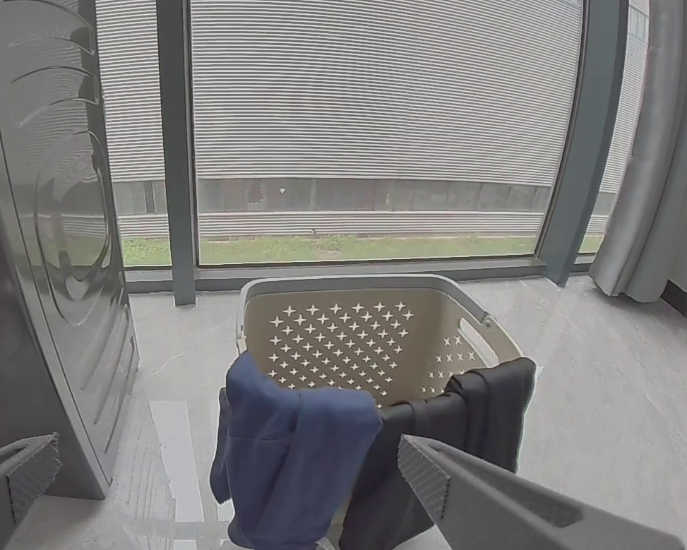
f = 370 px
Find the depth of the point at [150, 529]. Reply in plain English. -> It's 481 mm away.
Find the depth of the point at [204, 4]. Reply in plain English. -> It's 782 mm away.
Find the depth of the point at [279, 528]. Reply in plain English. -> It's 395 mm away.
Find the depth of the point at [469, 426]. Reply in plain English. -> It's 446 mm away.
